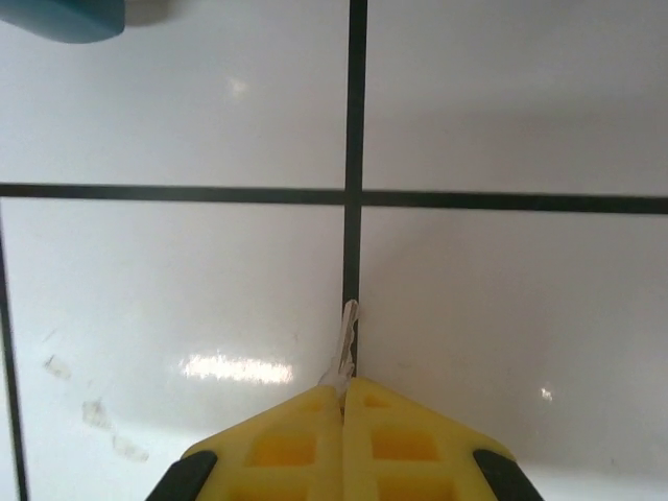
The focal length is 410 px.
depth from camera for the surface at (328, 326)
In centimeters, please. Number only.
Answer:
10
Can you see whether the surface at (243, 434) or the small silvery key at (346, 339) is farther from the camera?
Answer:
small silvery key at (346, 339)
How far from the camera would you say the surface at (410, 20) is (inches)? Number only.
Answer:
3
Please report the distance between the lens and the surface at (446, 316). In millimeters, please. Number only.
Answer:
97
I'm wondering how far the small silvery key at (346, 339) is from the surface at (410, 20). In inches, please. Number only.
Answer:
3
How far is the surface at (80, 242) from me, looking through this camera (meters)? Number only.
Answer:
0.11
